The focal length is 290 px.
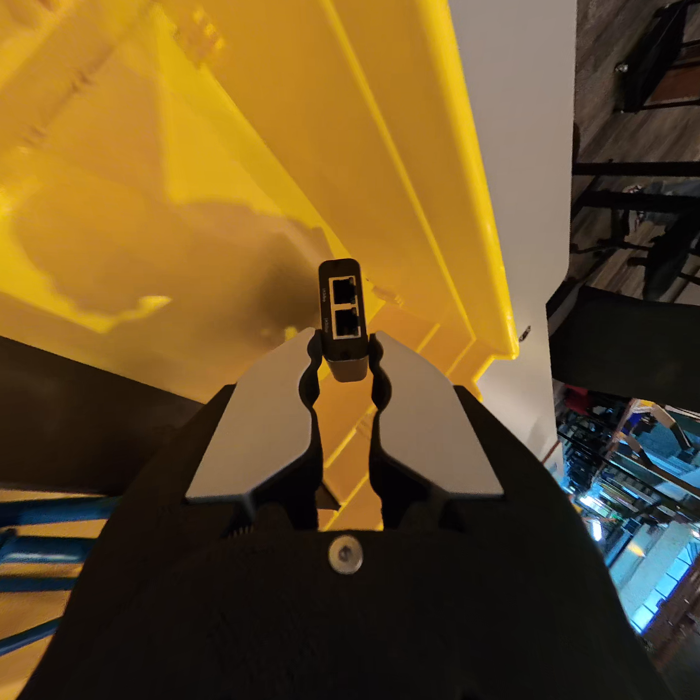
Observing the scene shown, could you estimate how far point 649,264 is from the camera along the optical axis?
189.6 cm

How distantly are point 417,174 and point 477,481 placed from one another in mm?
94

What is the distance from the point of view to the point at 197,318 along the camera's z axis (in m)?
0.155

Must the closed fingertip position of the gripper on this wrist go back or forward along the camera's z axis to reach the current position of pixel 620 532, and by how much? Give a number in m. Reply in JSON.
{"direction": "forward", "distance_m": 4.793}

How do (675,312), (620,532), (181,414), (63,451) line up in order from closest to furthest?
1. (63,451)
2. (181,414)
3. (675,312)
4. (620,532)

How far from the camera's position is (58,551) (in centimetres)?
7.6

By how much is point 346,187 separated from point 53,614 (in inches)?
11.11

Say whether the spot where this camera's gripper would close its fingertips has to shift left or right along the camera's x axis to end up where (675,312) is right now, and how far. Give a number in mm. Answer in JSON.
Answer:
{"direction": "right", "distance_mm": 858}

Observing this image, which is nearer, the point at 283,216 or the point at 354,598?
the point at 354,598

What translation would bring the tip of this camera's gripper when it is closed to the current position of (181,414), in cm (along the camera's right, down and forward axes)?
(-8.5, 4.0, 0.6)

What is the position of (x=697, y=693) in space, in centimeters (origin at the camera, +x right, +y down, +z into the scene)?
(436.7, 432.5, 369.3)

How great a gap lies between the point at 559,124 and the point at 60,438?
0.406 metres

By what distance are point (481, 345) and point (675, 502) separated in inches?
255.06

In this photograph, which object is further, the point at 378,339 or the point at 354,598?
the point at 378,339

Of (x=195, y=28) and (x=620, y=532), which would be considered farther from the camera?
(x=620, y=532)

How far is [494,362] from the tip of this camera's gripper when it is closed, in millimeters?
439

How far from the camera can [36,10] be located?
8.9 cm

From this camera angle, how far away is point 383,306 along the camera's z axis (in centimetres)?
23.2

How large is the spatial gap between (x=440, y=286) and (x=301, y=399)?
0.102m

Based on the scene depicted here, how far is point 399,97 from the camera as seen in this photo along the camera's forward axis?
0.078 meters

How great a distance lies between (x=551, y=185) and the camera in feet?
1.009

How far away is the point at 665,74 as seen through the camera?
1569 millimetres

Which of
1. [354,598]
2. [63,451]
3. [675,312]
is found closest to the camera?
[354,598]

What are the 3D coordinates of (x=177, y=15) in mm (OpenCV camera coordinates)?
(-58, -113, 100)

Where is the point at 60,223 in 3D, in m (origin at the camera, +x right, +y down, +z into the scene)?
(-0.110, -0.048, 0.111)

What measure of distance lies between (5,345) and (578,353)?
1.289 metres

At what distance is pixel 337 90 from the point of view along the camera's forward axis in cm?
8.7
